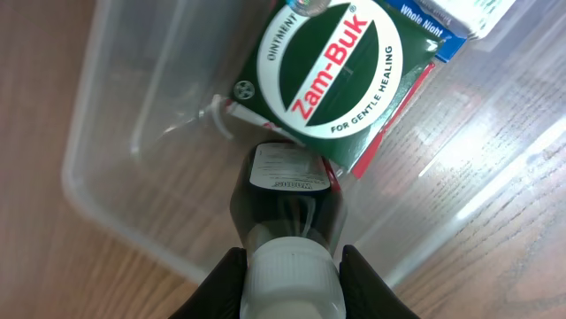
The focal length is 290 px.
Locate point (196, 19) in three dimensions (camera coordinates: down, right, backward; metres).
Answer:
(-0.086, -0.055, -0.177)

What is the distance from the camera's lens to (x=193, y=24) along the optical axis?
0.584ft

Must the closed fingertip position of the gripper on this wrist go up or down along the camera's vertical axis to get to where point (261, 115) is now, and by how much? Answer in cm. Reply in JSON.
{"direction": "up", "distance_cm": 5.3}

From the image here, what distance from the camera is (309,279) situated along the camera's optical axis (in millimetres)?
81

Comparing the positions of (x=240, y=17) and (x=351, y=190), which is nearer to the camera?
(x=240, y=17)

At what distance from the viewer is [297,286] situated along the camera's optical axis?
8.0 centimetres

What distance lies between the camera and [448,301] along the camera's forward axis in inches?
8.94

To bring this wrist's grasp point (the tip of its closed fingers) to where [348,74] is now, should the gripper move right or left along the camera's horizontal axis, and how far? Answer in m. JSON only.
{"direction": "right", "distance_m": 0.025}

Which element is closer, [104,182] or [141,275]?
[104,182]

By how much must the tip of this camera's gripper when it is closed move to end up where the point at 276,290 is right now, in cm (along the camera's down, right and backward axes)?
(0.2, -0.2, 1.6)

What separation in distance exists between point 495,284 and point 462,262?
3.2cm

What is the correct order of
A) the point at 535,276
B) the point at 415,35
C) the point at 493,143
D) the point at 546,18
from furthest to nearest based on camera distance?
the point at 535,276
the point at 493,143
the point at 546,18
the point at 415,35

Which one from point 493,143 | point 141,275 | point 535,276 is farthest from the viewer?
point 141,275

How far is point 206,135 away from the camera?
0.206 meters

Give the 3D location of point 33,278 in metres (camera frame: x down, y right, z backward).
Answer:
(0.126, -0.268, -0.302)

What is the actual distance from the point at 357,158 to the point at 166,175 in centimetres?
16.1

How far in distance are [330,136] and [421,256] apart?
151mm

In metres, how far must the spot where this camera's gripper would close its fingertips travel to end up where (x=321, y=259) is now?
0.014

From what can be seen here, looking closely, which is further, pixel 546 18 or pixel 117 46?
pixel 117 46

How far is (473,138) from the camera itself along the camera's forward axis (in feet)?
0.582

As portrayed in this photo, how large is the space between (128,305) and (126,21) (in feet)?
0.884

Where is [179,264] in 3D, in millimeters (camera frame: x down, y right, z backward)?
(95, -96, -259)

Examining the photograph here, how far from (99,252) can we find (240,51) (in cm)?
23.4

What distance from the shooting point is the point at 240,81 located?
4.73 inches

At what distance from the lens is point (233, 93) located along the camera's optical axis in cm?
12.2

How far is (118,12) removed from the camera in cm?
18.3

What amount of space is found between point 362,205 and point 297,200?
0.333 ft
